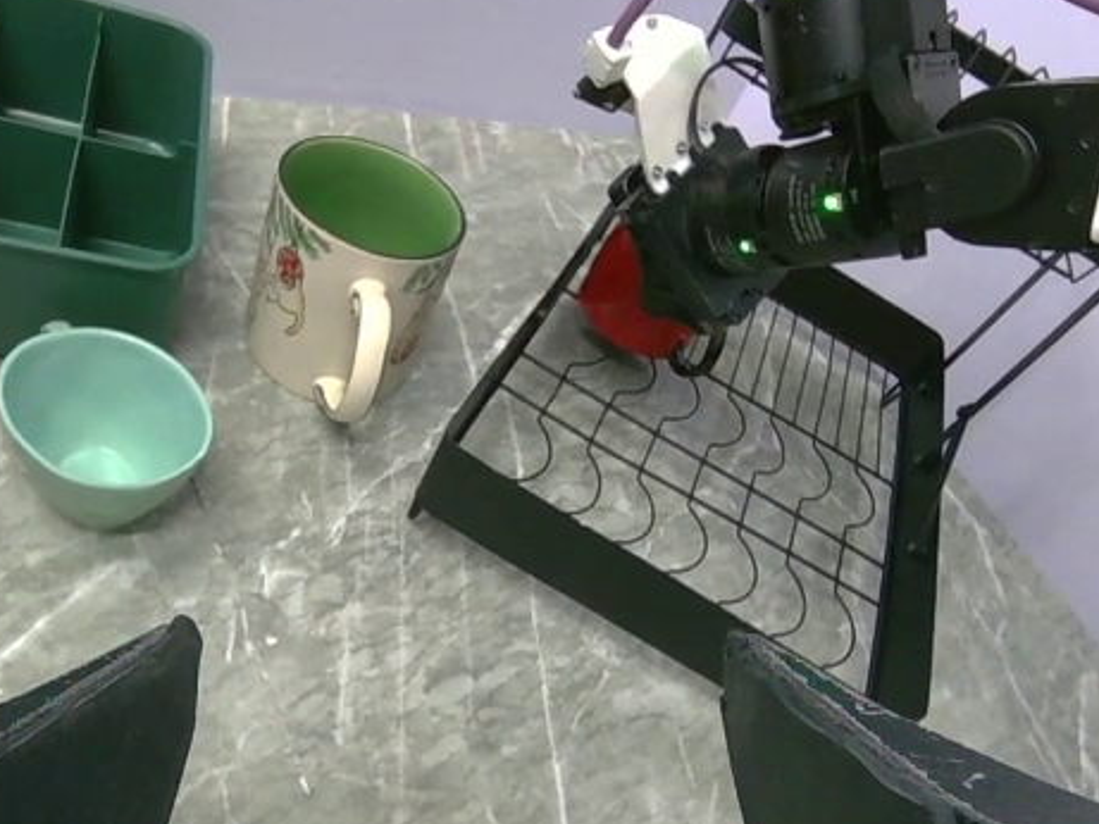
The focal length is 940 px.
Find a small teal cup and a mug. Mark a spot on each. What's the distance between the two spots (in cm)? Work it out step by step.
Small teal cup: pixel (103, 415), depth ≈ 45.1 cm
Mug: pixel (332, 310), depth ≈ 48.5 cm
Gap across the image ≈ 12.1 cm
Depth gap = 48.5 - 45.1 = 3.4 cm
Straight-line distance = √(gap across the image² + depth gap²) = √(12.1² + 3.4²) = 12.6 cm
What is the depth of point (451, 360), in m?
0.604
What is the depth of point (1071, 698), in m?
0.634
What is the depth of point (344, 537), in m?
0.489
